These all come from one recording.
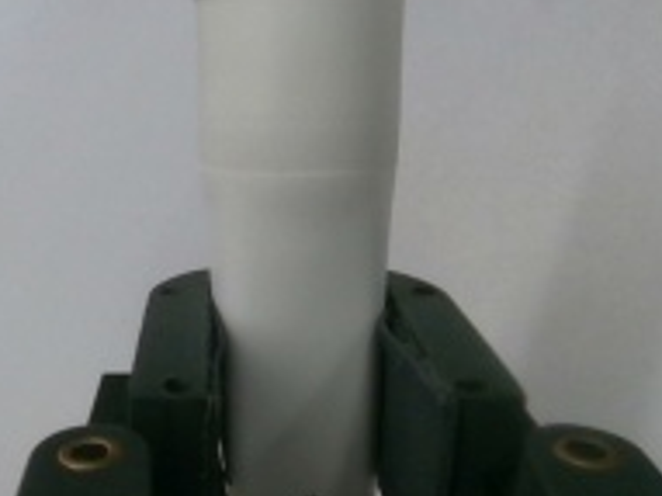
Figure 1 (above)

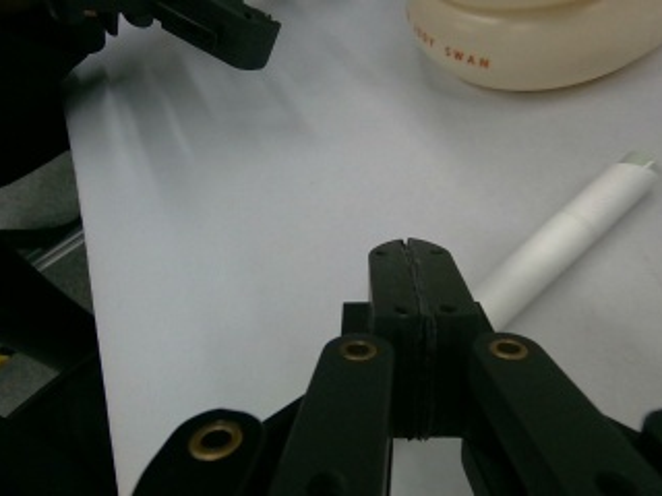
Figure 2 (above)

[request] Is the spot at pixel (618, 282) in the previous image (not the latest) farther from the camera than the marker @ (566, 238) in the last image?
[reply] yes
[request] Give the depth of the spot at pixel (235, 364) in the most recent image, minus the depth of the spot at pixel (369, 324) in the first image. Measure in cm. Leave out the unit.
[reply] 5.6
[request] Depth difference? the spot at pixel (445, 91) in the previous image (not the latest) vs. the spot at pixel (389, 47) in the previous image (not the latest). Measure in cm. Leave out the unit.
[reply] 13.5
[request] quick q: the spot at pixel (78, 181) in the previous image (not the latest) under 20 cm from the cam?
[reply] no
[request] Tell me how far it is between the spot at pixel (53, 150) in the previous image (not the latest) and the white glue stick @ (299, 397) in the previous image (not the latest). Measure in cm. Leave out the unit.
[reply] 21.8
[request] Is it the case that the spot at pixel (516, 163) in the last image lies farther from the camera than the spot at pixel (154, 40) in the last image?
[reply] no
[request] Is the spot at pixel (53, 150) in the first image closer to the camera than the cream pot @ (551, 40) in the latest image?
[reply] no
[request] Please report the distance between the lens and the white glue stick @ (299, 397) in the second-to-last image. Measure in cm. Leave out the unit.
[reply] 8.9
